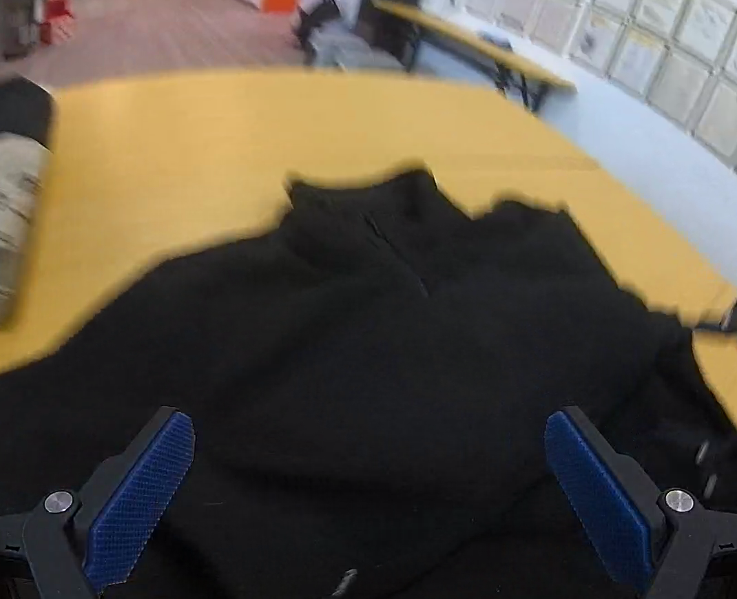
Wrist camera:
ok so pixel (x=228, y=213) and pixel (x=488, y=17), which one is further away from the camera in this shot pixel (x=488, y=17)
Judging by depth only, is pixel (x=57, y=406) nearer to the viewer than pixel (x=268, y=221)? yes
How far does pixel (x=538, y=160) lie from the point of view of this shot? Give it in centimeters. 70.8 cm
